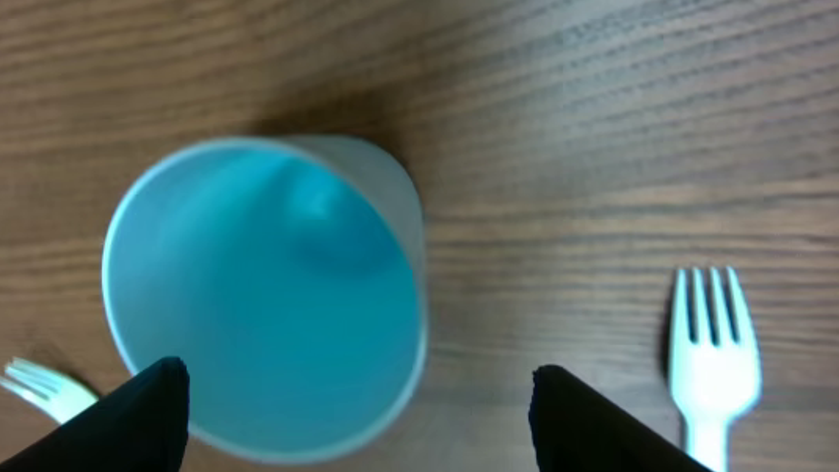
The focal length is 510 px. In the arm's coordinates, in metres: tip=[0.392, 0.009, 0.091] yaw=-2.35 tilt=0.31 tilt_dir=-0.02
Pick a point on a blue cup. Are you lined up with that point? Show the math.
Blue cup: pixel (262, 265)
Going straight down, the gripper lands at: (419, 236)
Offset right in the picture: about -0.050 m
Offset up in the picture: about -0.005 m
Picture right, in the arm's axes = (cos(yaw), sin(yaw)) = (cos(-2.35), sin(-2.35)) = (-0.703, -0.711)
Picture up, in the arm's axes = (-sin(yaw), cos(yaw)) = (0.711, -0.703)
Move = offset right * picture right + offset up * picture up = -0.050 * (-0.703, -0.711) + (-0.005) * (0.711, -0.703) = (0.032, 0.039) m
Target = tip + move = (0.392, 0.009) + (0.032, 0.039) = (0.424, 0.048) m
Distance to move = sqrt(0.032^2 + 0.039^2) = 0.050 m
Lined up (within 0.02 m)? 0.050 >= 0.02, so no
